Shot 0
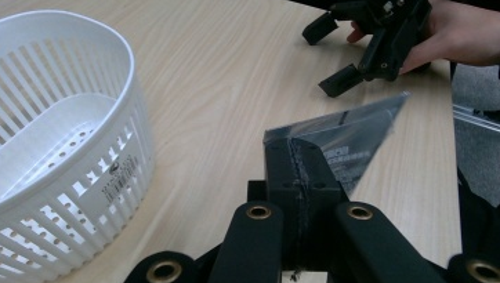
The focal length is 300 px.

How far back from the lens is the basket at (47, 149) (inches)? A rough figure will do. The z-distance from the camera to the basket at (47, 149) is 10 inches.
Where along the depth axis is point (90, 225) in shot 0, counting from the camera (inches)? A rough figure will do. In camera coordinates, point (90, 225) in shot 0 has a depth of 7 inches.
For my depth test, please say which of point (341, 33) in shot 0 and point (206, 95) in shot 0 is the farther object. Comparing point (206, 95) in shot 0 and point (341, 33) in shot 0, the more distant object is point (341, 33) in shot 0.
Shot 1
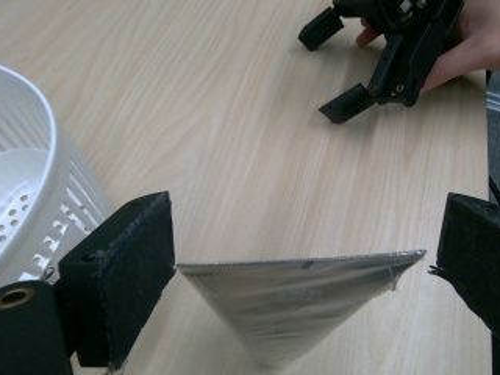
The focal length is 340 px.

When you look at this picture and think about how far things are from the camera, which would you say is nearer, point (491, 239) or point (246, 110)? In this photo, of point (491, 239) and point (246, 110), the one closer to the camera is point (491, 239).
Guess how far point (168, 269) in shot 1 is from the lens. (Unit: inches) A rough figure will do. From the look of it, point (168, 269) in shot 1 is 4 inches from the camera.
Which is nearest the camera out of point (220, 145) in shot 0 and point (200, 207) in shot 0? Looking at point (220, 145) in shot 0 and point (200, 207) in shot 0, what sits nearer the lens is point (200, 207) in shot 0.
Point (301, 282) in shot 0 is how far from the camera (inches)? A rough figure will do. Point (301, 282) in shot 0 sits 8 inches from the camera.
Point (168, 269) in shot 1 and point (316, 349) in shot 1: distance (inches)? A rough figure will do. Going straight from point (168, 269) in shot 1 to point (316, 349) in shot 1 covers 6 inches.
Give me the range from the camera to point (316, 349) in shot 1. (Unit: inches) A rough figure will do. Along the camera's viewing axis, point (316, 349) in shot 1 is 8 inches out.
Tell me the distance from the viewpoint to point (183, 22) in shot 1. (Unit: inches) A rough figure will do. Point (183, 22) in shot 1 appears at a camera distance of 14 inches.
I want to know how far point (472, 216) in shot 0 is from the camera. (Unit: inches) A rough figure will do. The distance from the camera to point (472, 216) in shot 0 is 13 inches.
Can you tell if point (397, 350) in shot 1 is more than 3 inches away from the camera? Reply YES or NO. YES.
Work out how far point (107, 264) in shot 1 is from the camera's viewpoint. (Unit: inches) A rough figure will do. The image puts point (107, 264) in shot 1 at a depth of 3 inches.
